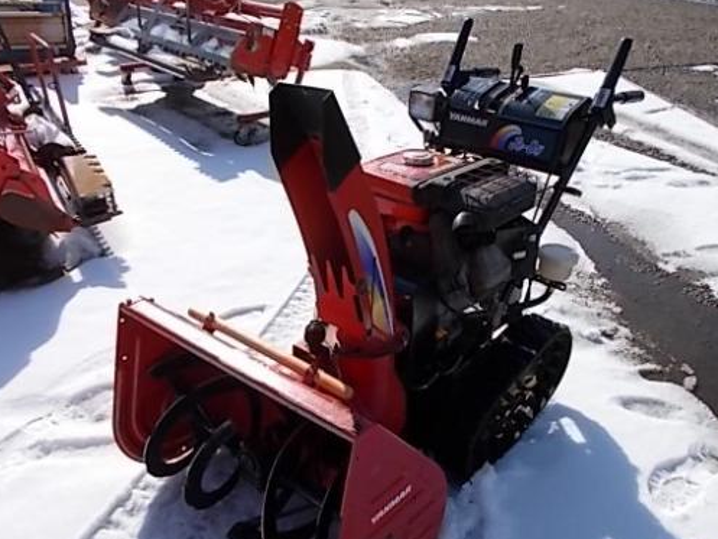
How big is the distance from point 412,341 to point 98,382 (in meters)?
1.67

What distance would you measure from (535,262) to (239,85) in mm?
6697

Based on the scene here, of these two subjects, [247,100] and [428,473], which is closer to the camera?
[428,473]

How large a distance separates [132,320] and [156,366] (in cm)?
18

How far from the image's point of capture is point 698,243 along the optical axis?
514cm

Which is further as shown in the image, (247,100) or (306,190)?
(247,100)

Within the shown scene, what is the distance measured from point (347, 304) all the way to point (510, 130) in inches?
40.3

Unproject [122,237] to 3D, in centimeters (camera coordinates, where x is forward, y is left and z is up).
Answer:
(520, 149, 20)

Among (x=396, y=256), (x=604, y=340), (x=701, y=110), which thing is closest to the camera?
(x=396, y=256)

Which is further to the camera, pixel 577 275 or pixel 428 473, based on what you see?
pixel 577 275

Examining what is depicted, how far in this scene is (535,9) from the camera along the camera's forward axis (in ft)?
46.0

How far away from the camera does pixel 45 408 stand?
3.50 meters

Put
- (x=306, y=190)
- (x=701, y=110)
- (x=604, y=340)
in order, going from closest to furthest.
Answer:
(x=306, y=190) → (x=604, y=340) → (x=701, y=110)

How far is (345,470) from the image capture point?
2.26 metres

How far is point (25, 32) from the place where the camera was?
29.7 feet

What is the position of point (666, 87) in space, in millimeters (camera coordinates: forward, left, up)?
(8738, -3357, 1986)

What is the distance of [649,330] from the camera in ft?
13.9

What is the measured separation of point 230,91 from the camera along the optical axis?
8.85m

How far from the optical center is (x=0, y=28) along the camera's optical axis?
25.2 feet

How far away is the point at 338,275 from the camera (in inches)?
93.4

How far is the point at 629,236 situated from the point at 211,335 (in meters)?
3.54

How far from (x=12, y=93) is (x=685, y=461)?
4961 millimetres

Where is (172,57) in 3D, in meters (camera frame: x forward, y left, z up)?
(8.27, 1.86, 2.13)
